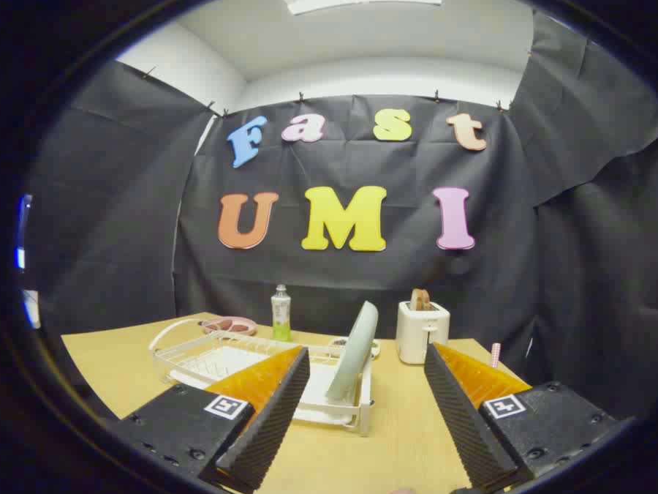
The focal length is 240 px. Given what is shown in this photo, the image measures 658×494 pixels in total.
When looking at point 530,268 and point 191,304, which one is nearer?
point 530,268

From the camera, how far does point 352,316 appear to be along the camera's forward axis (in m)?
0.936

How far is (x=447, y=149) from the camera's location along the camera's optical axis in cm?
93.7

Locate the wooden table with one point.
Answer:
[363, 455]

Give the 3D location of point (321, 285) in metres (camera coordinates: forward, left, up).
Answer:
(0.985, 0.035, -0.183)

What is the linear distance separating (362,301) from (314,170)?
0.713m

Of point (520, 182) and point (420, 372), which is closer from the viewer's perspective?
point (420, 372)

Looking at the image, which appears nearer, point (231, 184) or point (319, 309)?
point (319, 309)

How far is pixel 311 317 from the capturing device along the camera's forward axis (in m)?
0.971

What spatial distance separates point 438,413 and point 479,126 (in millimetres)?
1386

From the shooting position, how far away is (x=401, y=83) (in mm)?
1096

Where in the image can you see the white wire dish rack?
(224, 353)

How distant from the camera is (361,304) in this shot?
3.074 ft

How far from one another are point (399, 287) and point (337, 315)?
29.1 cm

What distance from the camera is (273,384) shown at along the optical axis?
9.2 centimetres

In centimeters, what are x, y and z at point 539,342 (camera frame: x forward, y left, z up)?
(59.8, -85.8, -45.9)

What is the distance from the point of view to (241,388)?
8.4 centimetres

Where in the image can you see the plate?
(354,351)

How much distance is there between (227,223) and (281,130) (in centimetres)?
64.0

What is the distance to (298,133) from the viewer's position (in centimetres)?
111.3
